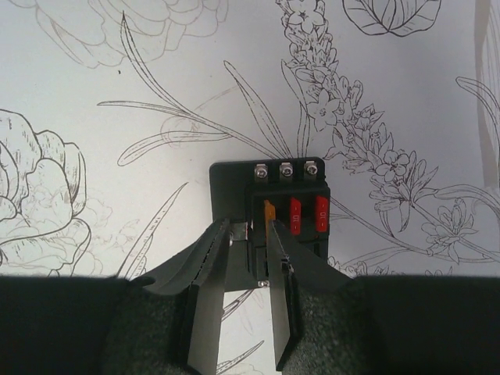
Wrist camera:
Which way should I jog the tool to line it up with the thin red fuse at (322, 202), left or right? It's right for the thin red fuse at (322, 202).
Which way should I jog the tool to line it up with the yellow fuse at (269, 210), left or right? It's right for the yellow fuse at (269, 210).
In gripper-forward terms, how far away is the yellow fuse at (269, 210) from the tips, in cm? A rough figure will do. Around 2 centimeters forward.
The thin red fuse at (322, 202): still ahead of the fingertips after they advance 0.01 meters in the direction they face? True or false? true
